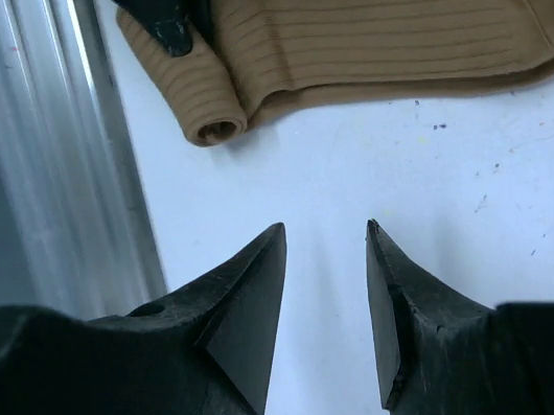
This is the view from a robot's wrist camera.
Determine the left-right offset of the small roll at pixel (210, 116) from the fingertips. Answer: left by 5.5 cm
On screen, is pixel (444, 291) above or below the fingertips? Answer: below
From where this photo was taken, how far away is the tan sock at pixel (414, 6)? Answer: roughly 18.3 cm
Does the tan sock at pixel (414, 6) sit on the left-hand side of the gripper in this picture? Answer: no
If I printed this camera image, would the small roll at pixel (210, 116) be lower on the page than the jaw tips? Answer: no
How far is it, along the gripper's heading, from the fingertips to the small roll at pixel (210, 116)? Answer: roughly 6.5 cm
